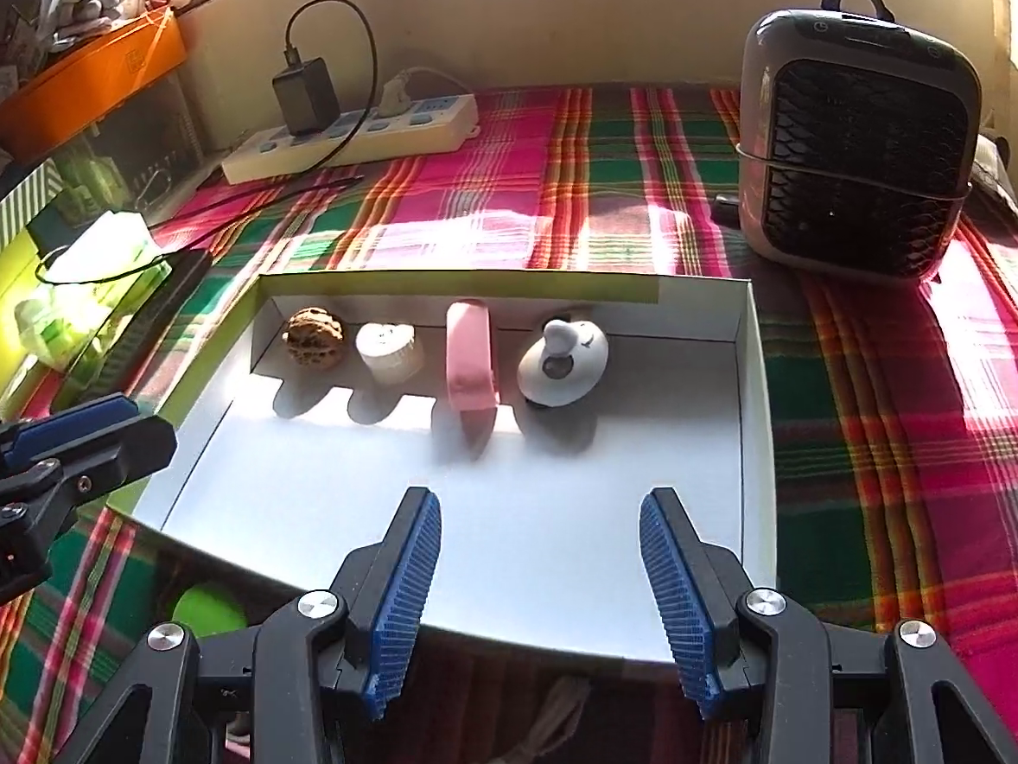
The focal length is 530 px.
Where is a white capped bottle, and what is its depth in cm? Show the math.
Pixel: (391, 347)
Edges: (359, 354), (423, 354)
Span in pixels = 423 − 359 = 64 px
Actual span ≈ 2.8 cm
Depth = focal length × actual span / span in pixels = 530 × 2.8 / 64 = 23.2 cm
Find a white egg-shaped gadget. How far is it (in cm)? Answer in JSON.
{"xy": [563, 359], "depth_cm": 20.3}
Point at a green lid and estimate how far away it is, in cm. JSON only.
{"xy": [207, 609], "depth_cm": 13.8}
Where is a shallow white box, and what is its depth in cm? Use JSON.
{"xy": [756, 410], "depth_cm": 16.9}
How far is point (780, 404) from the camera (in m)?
0.201
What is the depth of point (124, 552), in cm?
18.6
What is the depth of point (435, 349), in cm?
24.3
